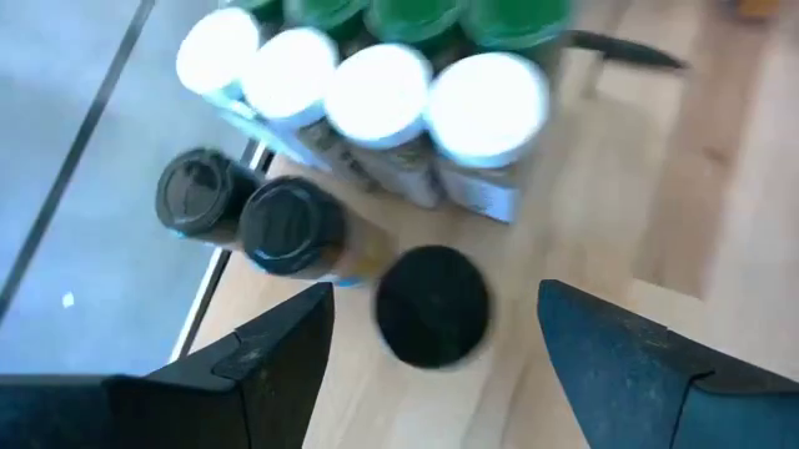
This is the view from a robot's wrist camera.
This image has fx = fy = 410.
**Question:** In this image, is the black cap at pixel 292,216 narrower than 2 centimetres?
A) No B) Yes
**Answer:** A) No

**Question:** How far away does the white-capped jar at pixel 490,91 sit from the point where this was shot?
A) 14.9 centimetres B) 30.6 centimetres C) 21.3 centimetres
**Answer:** A) 14.9 centimetres

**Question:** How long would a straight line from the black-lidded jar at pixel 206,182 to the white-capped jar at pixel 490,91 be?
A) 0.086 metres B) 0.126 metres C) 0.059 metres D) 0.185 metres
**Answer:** B) 0.126 metres

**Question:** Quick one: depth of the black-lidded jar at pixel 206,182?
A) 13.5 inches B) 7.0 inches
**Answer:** B) 7.0 inches

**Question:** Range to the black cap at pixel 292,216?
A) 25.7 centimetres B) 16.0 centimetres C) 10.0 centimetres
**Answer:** B) 16.0 centimetres

